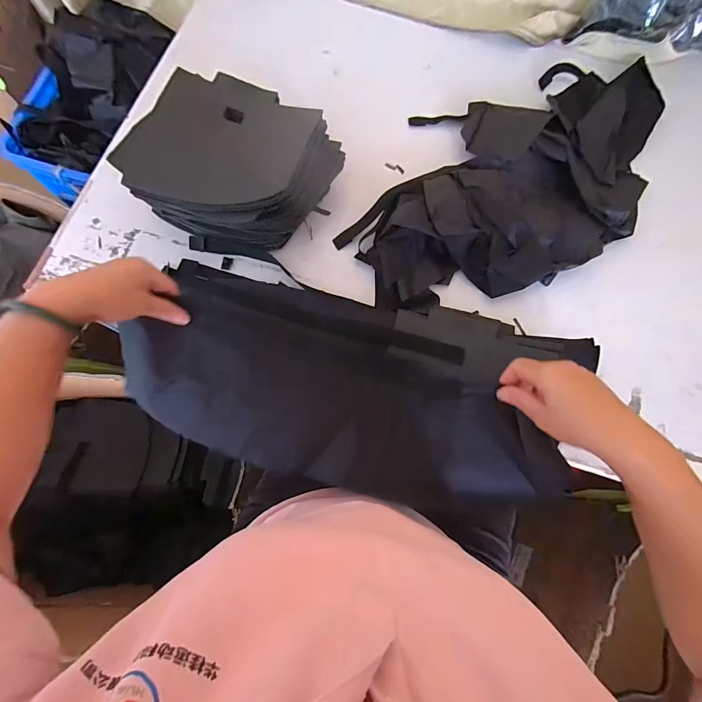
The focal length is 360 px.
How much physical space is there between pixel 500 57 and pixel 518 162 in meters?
0.245

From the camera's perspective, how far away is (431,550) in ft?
0.984

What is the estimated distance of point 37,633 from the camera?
0.228m

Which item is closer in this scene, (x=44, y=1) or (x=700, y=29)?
(x=700, y=29)

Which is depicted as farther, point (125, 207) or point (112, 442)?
point (112, 442)

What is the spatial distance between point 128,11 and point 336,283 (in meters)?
0.917

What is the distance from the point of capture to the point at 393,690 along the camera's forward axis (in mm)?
181

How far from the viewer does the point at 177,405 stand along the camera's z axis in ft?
1.432

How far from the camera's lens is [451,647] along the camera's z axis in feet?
0.686

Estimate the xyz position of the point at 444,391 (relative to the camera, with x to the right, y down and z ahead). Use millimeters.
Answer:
(109, 47, 416)

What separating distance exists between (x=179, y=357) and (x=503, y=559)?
524 millimetres

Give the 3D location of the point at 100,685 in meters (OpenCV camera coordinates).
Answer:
(-0.126, 0.169, 0.182)

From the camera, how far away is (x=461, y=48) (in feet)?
2.098

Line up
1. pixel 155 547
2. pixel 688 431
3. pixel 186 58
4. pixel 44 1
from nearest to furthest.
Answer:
1. pixel 688 431
2. pixel 186 58
3. pixel 155 547
4. pixel 44 1

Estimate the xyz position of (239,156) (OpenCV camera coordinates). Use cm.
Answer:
(-15.5, -27.1, 51.1)

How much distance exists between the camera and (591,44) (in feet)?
2.088

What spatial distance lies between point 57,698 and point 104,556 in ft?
3.318

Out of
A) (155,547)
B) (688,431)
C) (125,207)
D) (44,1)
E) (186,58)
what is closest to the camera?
(688,431)

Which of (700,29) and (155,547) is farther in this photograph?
(155,547)

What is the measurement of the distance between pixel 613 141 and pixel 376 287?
46.2 cm

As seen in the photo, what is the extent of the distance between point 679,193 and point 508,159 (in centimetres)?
44.8

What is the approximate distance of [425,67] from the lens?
633 mm

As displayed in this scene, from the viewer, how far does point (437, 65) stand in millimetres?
632
